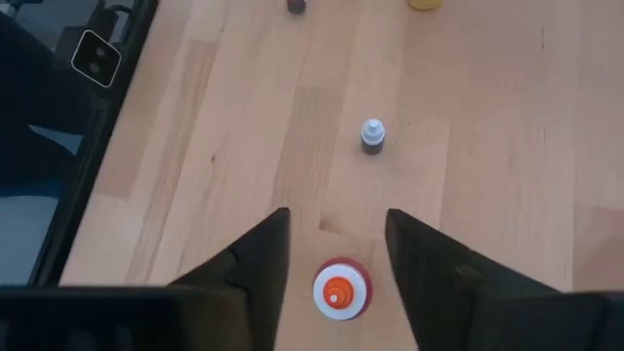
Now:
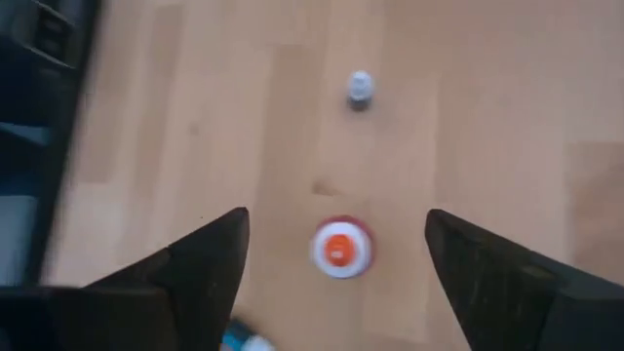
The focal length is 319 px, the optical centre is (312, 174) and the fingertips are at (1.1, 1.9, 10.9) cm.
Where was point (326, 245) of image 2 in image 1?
[326, 286]
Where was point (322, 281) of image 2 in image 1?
[321, 322]
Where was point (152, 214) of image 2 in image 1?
[165, 234]
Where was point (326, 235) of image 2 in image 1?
[327, 276]
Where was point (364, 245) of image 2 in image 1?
[361, 289]
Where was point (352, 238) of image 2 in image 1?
[350, 281]
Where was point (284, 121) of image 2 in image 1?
[299, 157]
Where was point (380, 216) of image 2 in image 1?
[381, 260]
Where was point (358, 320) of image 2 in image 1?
out of view
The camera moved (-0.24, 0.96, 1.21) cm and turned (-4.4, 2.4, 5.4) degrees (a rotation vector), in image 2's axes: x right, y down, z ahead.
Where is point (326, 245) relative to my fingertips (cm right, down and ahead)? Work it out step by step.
In image 1: (326, 286)
Lens distortion: small
Without the rotation = (326, 286) rotated by (4.4, -2.4, -5.4) degrees = (322, 258)
Shift in y = 258 - 245 = 13 px
Pixels from centre = 258 - 174 = 84 px
Depth = (focal length · move down - pixels from centre · move ahead) / shift = (319 · 0.96 - 84 · 1.21) / 13 = (306.24 - 101.64) / 13 = 204.6 / 13 = 15.7 cm
Right of the camera = (x - centre x) · depth / focal length = (326 - 312) · 15.7 / 319 = 0.7 cm
Down from the camera = (y - centre y) · depth / focal length = (245 - 174) · 15.7 / 319 = 3.5 cm
From the fingertips = (right, down, depth) - fingertips = (0.7, 3.5, 15.7) - (1.1, 1.9, 10.9) = (-0.4, 1.6, 4.8) cm
Between the fingers? no
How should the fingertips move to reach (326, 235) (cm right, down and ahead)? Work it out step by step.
In image 1: (327, 276)
Lens distortion: small
Without the rotation = (327, 276) rotated by (4.4, -2.4, -5.4) degrees = (322, 248)
Shift in y = 248 - 235 = 13 px
Pixels from centre = 248 - 174 = 74 px
Depth = (focal length · move down - pixels from centre · move ahead) / shift = (319 · 0.96 - 74 · 1.21) / 13 = (306.24 - 89.54) / 13 = 216.7 / 13 = 16.7 cm
Right of the camera = (x - centre x) · depth / focal length = (326 - 312) · 16.7 / 319 = 0.7 cm
Down from the camera = (y - centre y) · depth / focal length = (235 - 174) · 16.7 / 319 = 3.2 cm
From the fingertips = (right, down, depth) - fingertips = (0.7, 3.2, 16.7) - (1.1, 1.9, 10.9) = (-0.4, 1.3, 5.8) cm
Between the fingers? no
